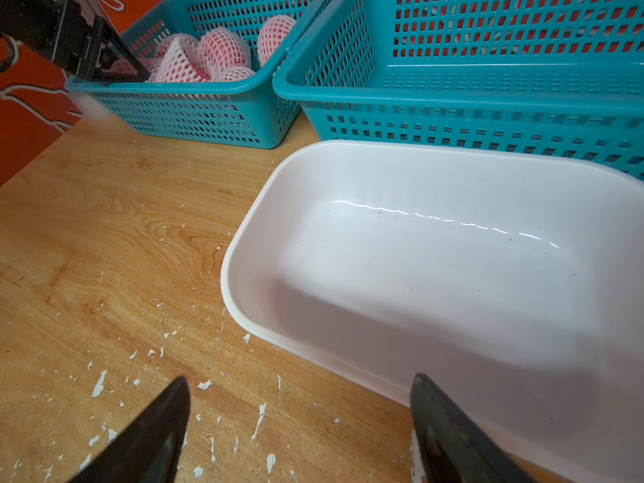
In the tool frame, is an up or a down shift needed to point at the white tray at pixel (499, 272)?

down

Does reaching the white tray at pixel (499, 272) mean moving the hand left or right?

right

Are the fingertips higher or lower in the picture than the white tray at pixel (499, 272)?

lower

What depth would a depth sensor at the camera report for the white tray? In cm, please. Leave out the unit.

20.4

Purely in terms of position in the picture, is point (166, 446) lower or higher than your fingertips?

lower

